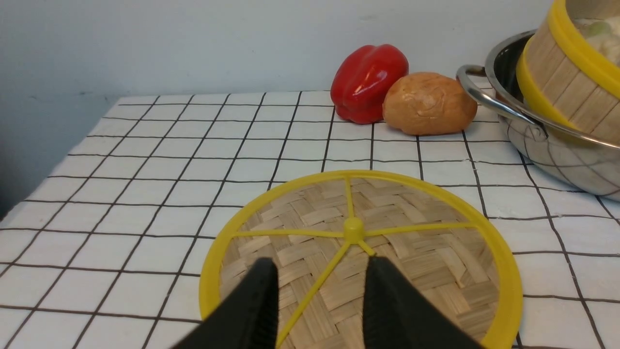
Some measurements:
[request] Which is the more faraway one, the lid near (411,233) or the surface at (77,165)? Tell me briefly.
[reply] The surface at (77,165), I'd say.
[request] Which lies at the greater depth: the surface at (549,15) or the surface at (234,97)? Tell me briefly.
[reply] Farther: the surface at (234,97)
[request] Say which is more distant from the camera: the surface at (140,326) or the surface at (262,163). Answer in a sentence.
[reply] It would be the surface at (262,163).
